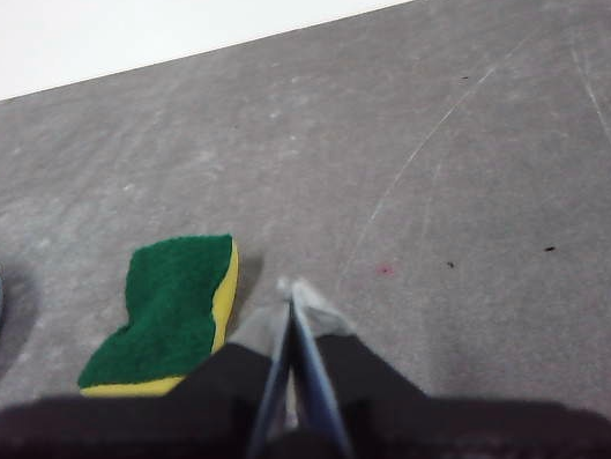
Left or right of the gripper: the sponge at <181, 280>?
Left
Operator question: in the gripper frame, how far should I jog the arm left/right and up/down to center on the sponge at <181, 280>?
0.061 m to the left and 0.078 m down
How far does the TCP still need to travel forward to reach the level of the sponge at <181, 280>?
0.139 m
